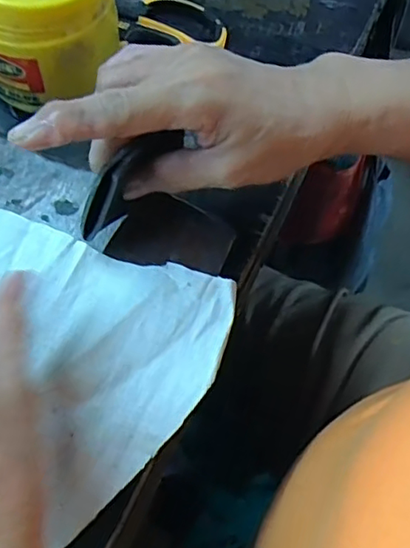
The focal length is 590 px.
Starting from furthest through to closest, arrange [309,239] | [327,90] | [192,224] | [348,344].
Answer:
[309,239] > [348,344] > [192,224] > [327,90]

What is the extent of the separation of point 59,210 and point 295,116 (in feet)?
0.496

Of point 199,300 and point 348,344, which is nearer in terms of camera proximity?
point 199,300

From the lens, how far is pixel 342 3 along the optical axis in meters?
0.456

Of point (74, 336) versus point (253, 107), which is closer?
point (253, 107)

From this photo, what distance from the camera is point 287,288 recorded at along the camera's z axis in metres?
0.575

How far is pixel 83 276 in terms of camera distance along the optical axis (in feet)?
1.053

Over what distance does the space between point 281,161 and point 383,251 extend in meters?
0.912

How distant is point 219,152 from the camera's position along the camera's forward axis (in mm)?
279

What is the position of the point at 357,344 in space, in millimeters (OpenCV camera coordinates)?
(124, 57, 488)

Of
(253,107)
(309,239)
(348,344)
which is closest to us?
(253,107)

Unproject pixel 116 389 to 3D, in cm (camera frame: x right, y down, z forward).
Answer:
(-4.4, 5.7, 29.6)

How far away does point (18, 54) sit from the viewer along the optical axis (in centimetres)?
34.2

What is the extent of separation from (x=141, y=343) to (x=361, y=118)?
158mm

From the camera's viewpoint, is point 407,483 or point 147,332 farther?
point 147,332

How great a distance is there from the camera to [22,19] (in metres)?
0.320

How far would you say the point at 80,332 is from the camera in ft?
0.997

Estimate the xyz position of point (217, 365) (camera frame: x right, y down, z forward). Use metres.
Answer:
(0.006, 0.047, 0.306)

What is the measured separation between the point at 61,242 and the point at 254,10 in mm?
252

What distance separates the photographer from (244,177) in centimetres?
28.8

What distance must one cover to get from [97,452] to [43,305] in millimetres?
82

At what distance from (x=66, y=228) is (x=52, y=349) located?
78 mm

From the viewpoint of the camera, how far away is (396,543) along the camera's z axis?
25.5cm
